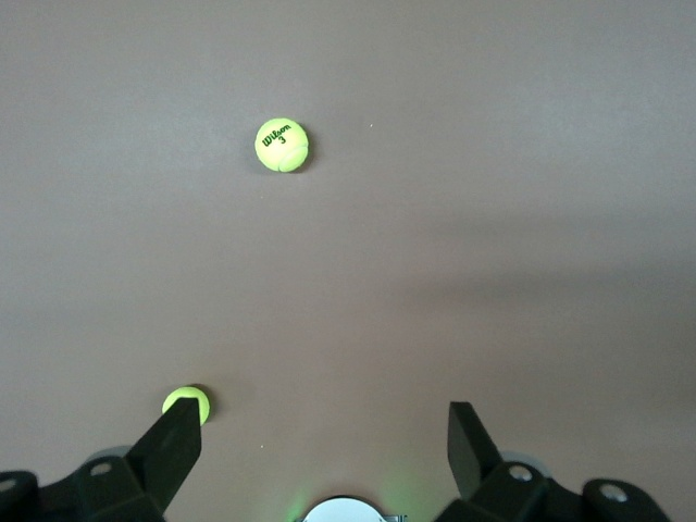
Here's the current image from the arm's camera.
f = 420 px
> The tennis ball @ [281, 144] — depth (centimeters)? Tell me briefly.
The tennis ball @ [281, 144] is at a depth of 52.8cm.
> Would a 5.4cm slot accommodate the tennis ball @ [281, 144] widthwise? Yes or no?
No.
